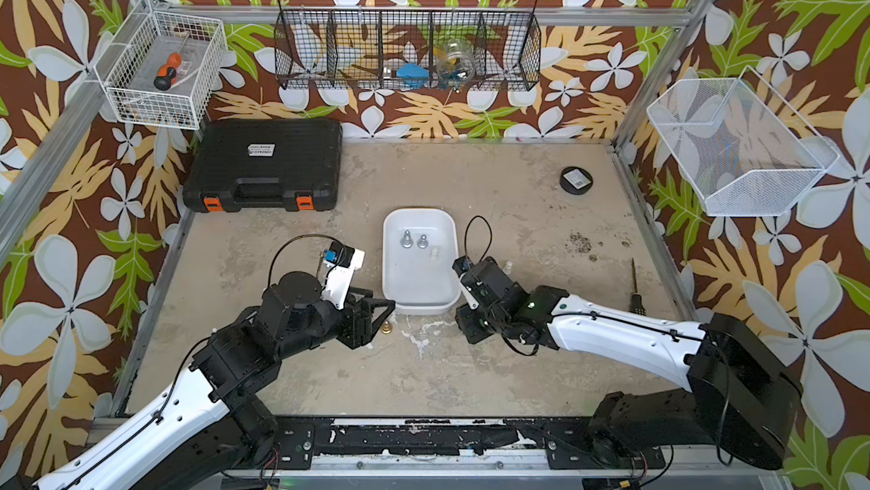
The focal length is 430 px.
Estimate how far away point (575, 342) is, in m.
0.577
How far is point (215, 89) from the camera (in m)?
1.144
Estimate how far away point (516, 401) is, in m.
0.809
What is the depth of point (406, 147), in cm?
122.0
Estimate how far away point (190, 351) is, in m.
0.515
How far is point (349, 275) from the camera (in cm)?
63.6
